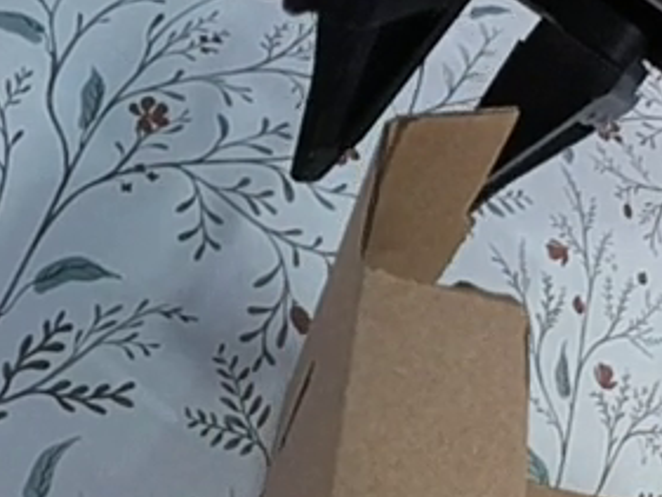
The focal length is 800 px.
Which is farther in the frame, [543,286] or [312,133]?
[543,286]

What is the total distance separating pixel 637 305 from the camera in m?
0.34

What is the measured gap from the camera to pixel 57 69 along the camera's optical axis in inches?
11.08

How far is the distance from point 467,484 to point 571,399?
20.3 cm

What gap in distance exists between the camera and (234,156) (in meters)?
0.29

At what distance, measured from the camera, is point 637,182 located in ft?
1.26

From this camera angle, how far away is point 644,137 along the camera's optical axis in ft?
1.33

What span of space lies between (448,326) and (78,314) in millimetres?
149

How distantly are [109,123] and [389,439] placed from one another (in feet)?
0.66

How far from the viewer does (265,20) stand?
337 mm

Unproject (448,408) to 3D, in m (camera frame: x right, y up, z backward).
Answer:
(0.018, -0.024, -0.118)

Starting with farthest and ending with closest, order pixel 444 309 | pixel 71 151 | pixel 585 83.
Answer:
pixel 71 151 → pixel 585 83 → pixel 444 309

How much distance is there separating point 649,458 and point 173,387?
0.628 feet

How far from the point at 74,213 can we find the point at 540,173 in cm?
20.7

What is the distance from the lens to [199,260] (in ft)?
0.87

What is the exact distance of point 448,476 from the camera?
11.2 cm

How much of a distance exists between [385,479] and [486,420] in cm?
1.9

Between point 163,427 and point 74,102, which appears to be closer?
point 163,427

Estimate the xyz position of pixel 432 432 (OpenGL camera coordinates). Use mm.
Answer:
(15, -27, -115)

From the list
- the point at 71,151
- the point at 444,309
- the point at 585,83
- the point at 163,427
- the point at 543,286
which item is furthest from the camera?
the point at 543,286

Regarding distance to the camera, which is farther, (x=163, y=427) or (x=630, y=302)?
(x=630, y=302)

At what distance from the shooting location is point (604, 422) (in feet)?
0.99

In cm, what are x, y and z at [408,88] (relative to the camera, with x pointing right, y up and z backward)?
(3.5, 7.0, -34.9)
